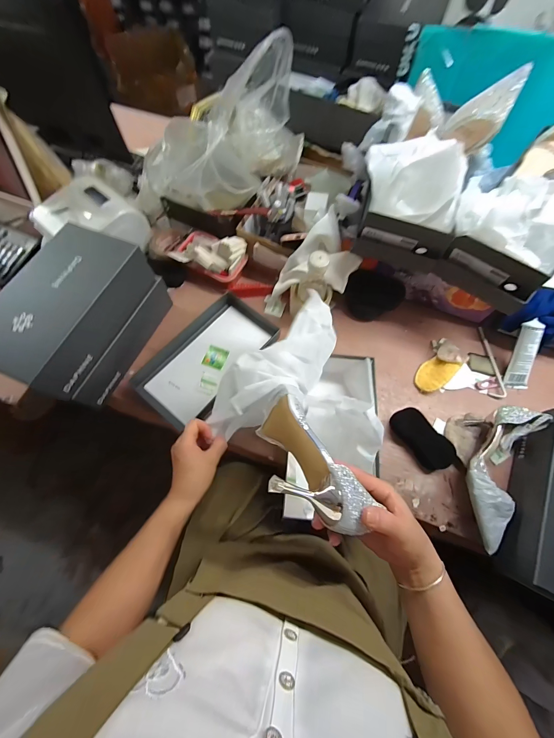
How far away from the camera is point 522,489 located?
1.723 ft

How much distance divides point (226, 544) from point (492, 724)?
349 millimetres

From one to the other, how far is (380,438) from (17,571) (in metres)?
1.407

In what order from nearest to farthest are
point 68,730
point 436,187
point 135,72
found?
point 68,730, point 436,187, point 135,72

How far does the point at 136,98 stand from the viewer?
4.965ft

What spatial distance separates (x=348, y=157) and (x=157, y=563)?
32.75 inches

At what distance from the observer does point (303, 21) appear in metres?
0.732

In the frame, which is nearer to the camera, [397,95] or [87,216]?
[397,95]

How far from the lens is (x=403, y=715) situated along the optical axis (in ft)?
0.702

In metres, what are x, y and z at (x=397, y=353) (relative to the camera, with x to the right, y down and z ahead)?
(0.274, -0.036, 0.664)

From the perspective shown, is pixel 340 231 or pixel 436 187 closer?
pixel 436 187

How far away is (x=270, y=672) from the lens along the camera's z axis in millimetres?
221

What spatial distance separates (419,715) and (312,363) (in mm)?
385

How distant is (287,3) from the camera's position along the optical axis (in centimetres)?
71.1

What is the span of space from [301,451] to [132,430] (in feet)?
3.591

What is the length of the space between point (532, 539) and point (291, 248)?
0.668m

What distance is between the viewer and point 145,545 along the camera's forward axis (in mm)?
377

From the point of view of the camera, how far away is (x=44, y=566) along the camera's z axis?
108.6 centimetres

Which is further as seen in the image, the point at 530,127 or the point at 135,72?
the point at 135,72

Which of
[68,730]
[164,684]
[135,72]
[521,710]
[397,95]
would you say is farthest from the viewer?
[135,72]

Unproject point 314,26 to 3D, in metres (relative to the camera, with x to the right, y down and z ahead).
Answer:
(0.095, -0.856, 0.732)

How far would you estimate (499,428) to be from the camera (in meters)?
0.532

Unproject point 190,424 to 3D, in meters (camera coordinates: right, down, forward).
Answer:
(-0.132, 0.085, 0.447)
